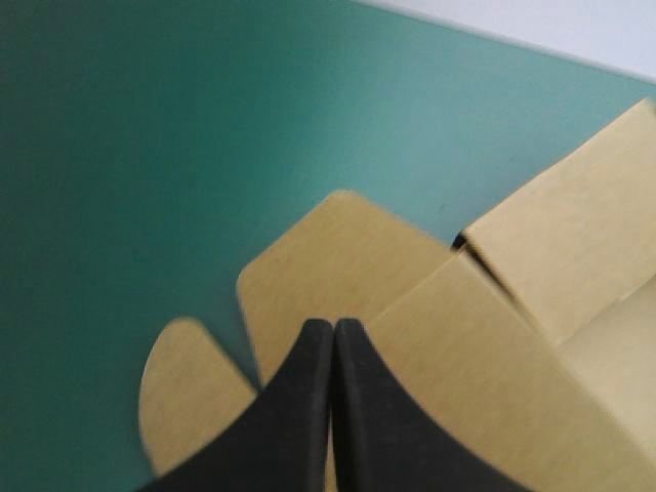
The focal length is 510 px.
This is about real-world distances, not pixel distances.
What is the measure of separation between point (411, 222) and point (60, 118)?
345 millimetres

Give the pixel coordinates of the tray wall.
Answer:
(574, 247)

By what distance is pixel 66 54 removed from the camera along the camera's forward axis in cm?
51.4

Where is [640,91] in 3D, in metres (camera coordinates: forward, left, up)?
(0.501, -0.307, 0.128)

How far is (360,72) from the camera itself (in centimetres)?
50.9

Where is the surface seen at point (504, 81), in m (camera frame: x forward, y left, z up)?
(0.507, -0.177, 0.140)

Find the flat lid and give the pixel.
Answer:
[451, 328]

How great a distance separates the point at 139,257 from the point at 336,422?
1.226ft

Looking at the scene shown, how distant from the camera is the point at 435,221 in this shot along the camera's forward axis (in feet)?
1.484

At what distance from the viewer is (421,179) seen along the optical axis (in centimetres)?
46.7

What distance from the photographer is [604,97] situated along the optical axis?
50.1cm

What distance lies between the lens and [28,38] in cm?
52.2

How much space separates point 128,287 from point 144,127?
0.155m

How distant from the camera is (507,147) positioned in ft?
1.573

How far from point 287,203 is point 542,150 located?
9.63 inches

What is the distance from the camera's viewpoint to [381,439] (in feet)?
0.236
